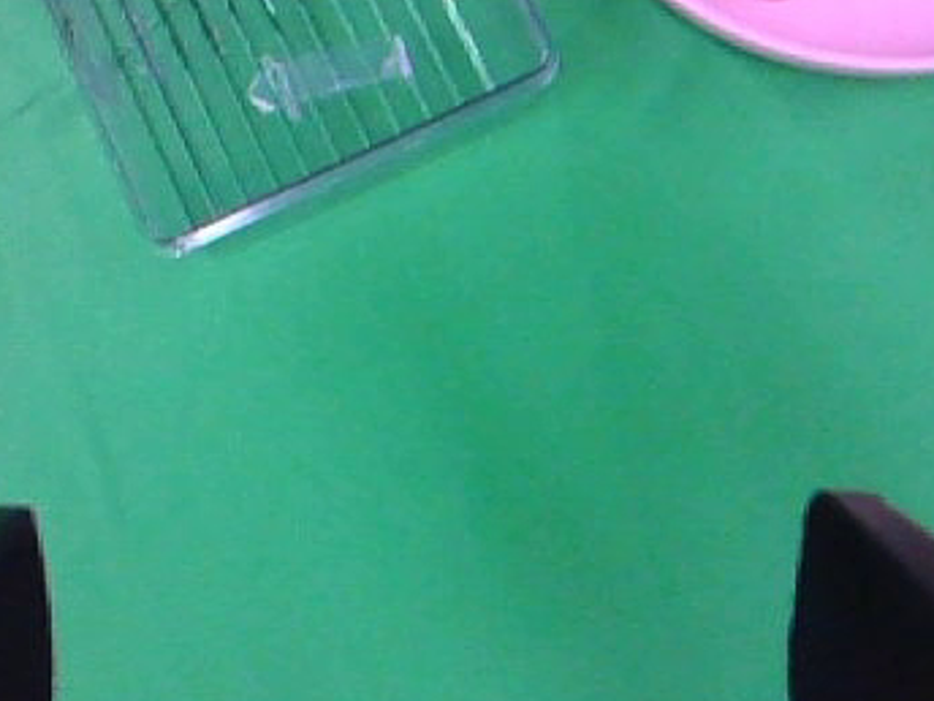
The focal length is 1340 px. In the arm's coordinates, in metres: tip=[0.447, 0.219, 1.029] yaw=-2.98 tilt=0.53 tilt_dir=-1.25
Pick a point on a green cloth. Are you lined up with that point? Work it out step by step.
Green cloth: at (416, 479)
Going straight down, the gripper lands at: (477, 494)
Gap right in the image ≈ -0.019 m
Gap up in the image ≈ 0.004 m
Image right, in the arm's axes = (cos(yaw), sin(yaw)) = (cos(-2.98), sin(-2.98)) = (-0.987, -0.161)
Image up, in the arm's axes = (-sin(yaw), cos(yaw)) = (0.161, -0.987)
Move = gap right × image right + gap up × image up = -0.019 × (-0.987, -0.161) + 0.004 × (0.161, -0.987) = (0.019, -0.001) m
Goal = tip + move = (0.447, 0.219) + (0.019, -0.001) = (0.466, 0.218) m
Distance to move = √(0.019² + (-0.001)²) = 0.019 m
Lined up (within 0.02 m)? 0.019 < 0.02, so yes
